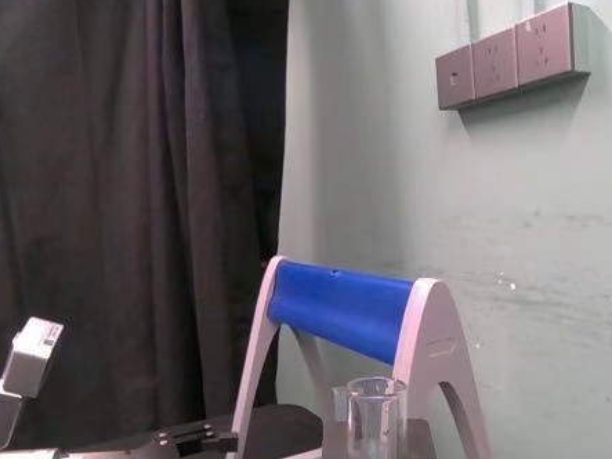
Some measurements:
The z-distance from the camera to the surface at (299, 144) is 1.48m.
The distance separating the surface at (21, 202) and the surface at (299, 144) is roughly 0.67m.
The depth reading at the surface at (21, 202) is 1.21m.
